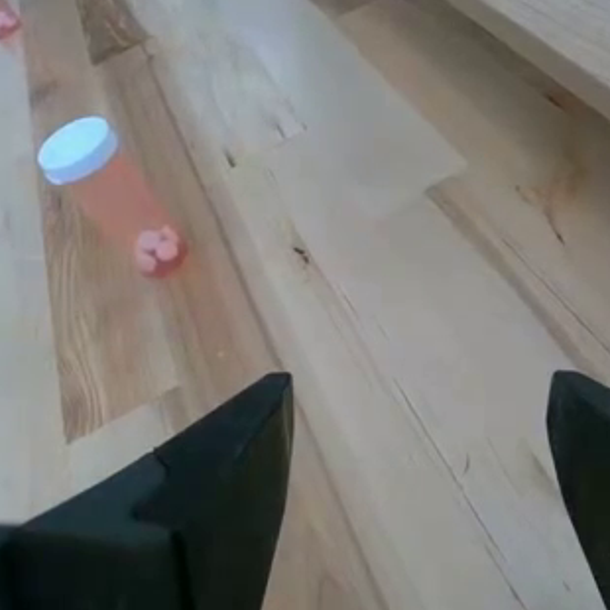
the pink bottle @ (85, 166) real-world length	67 millimetres
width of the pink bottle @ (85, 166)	25 millimetres
